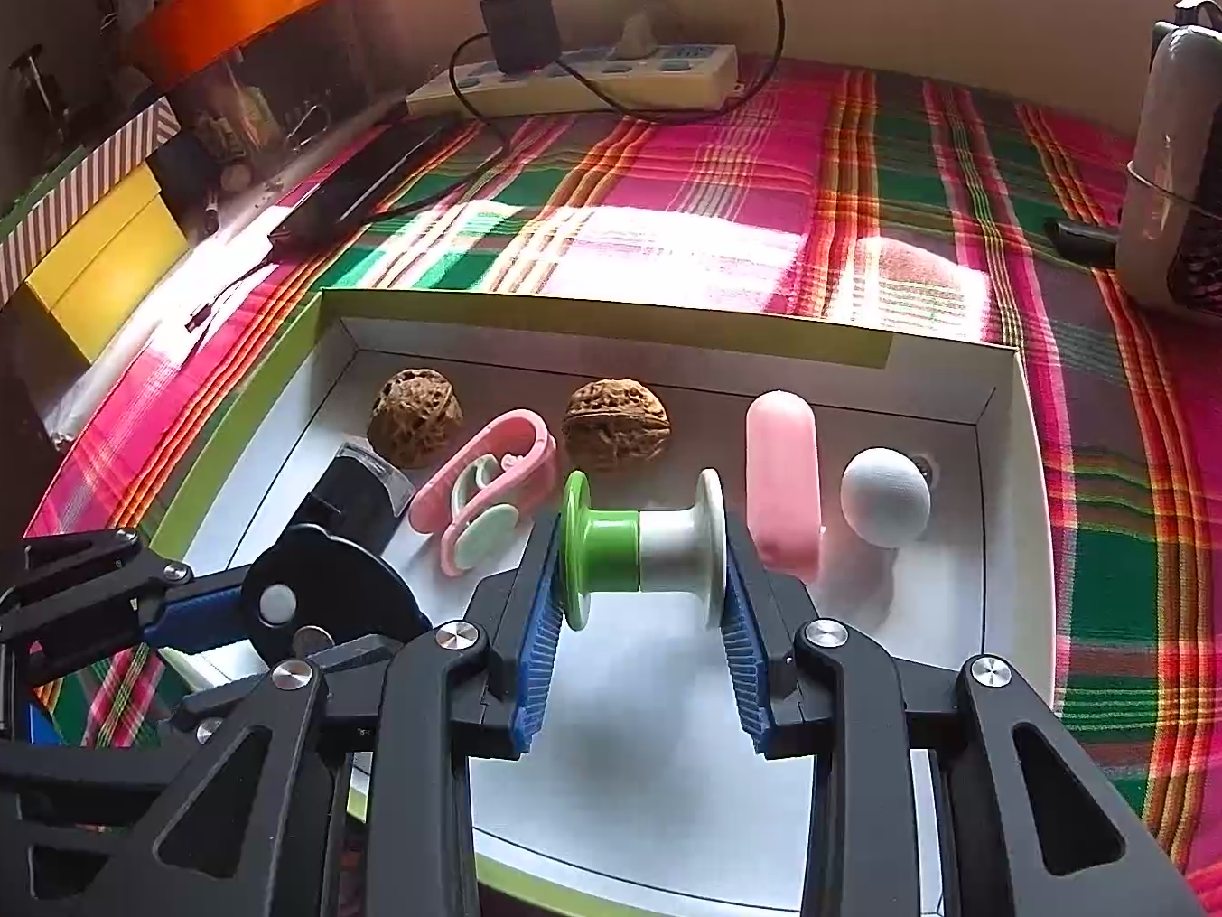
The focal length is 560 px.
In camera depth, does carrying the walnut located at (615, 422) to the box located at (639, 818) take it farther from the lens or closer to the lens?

closer

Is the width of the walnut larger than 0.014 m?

Yes

